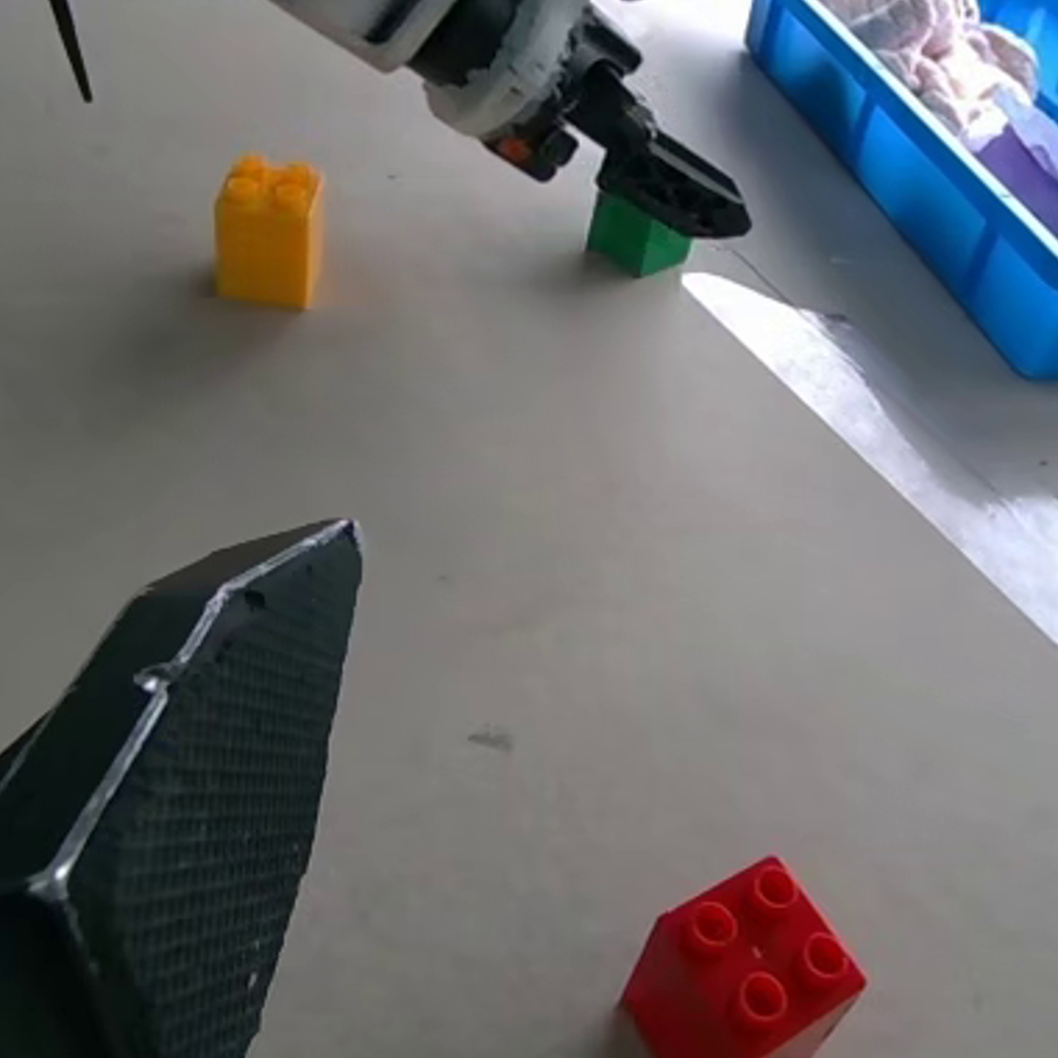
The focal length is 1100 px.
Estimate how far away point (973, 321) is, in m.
0.47
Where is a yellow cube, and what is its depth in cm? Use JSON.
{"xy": [268, 207], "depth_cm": 35.3}
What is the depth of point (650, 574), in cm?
31.7
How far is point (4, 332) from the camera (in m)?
0.34
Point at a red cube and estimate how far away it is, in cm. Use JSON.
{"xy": [744, 978], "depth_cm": 20.0}
